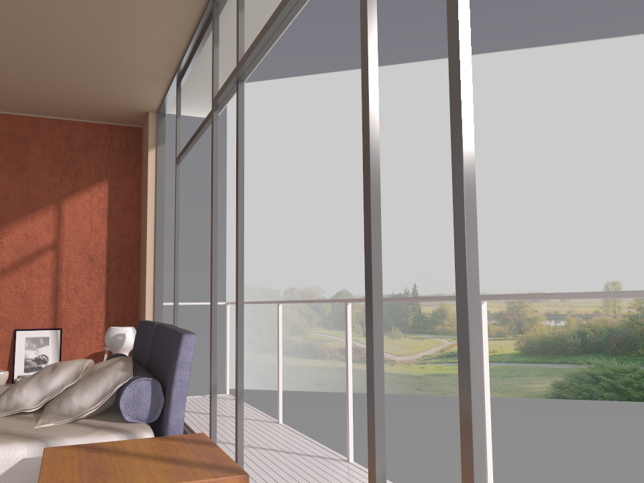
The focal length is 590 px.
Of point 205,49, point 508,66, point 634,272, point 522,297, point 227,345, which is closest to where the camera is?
point 522,297

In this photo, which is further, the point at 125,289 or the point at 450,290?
the point at 450,290

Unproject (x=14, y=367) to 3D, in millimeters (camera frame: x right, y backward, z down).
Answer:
(-3193, -6174, 1313)

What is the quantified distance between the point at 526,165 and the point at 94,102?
60.1 feet

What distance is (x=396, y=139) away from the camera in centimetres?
2308

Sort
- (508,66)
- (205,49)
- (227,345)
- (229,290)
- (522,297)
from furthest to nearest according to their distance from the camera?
(229,290), (508,66), (227,345), (205,49), (522,297)

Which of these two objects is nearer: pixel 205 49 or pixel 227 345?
pixel 205 49

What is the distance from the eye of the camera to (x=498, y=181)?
2183 centimetres

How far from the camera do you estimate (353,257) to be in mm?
23114

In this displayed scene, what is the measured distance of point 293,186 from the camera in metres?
24.1

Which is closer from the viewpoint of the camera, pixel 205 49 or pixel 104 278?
pixel 205 49

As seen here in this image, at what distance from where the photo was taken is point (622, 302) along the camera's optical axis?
2026cm

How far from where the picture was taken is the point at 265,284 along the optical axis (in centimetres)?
2405

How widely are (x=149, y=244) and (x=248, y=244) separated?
59.5ft

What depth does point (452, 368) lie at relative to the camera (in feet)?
71.0

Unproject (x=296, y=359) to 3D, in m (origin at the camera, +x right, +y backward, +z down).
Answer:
(-1.02, -23.38, 4.66)

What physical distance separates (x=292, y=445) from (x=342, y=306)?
19.0 meters

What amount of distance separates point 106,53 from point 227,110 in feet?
68.3

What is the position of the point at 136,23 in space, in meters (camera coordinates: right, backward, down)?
(-1.39, -4.47, -1.63)

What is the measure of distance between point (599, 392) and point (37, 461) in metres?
21.3

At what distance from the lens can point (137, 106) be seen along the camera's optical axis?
20.7 feet

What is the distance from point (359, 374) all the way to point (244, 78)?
66.0 feet

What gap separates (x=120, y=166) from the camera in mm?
6878
